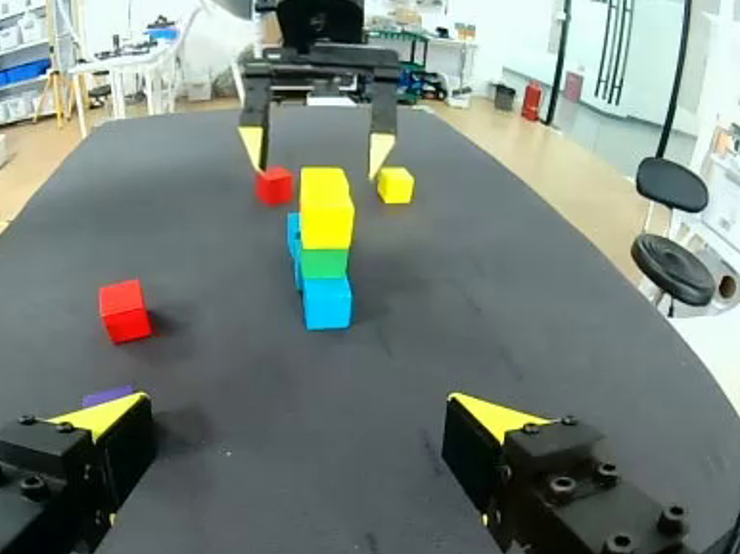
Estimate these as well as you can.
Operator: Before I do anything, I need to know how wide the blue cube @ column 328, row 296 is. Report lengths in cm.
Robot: Around 3 centimeters, I'd say.
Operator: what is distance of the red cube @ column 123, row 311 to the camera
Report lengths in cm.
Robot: Somewhere near 25 centimeters.
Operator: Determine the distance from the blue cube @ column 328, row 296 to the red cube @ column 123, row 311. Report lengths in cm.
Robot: I'd say 14 centimeters.
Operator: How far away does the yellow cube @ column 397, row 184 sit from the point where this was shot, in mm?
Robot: The depth is 430 millimeters.
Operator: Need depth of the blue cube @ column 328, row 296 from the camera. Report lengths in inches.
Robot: 11 inches, roughly.
